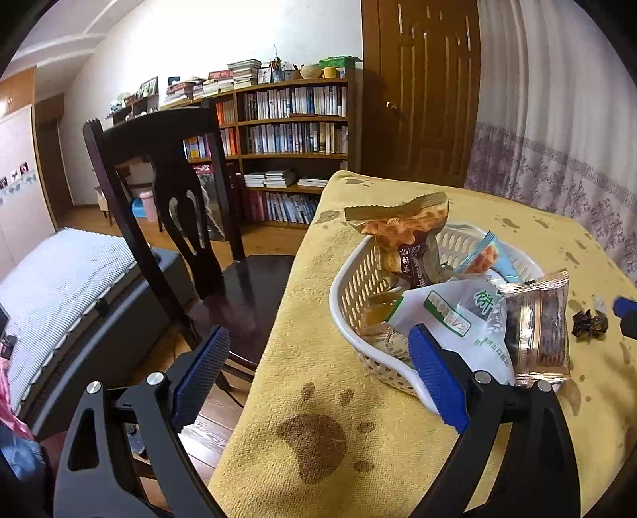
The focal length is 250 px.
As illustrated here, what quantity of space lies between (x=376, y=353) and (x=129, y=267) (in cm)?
114.4

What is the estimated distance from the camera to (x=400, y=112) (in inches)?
55.45

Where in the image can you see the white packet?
[458, 319]

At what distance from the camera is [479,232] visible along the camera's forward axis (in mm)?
195

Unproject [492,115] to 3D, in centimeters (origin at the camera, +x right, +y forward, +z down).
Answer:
(103.8, 97.2, -85.9)

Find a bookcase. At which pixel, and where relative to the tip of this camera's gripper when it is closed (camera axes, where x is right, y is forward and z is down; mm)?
(295, 144), offset (-148, 1450, -854)

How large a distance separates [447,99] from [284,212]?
151.6 cm

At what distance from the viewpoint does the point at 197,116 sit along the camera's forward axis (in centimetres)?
52.8

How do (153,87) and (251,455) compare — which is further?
(153,87)

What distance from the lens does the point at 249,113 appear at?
59.46 inches

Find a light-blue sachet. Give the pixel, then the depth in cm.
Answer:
(484, 255), 18.0 cm

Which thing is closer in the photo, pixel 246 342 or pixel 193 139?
pixel 246 342

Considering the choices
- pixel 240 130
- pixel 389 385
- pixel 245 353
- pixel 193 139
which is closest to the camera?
pixel 389 385

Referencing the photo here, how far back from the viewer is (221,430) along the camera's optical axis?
68.6cm

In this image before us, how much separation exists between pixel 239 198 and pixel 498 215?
176.1 centimetres

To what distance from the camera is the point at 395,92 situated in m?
1.33

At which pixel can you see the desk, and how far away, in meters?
[319, 399], 0.137 meters

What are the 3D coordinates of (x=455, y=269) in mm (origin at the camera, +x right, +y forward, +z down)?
(134, 209, 8)

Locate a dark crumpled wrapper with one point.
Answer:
(589,325)

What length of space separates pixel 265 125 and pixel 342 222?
158.6 cm

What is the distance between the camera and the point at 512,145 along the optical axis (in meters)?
0.94

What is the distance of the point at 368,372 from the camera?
15.7cm

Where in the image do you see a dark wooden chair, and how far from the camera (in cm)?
(179,223), 55.8 cm
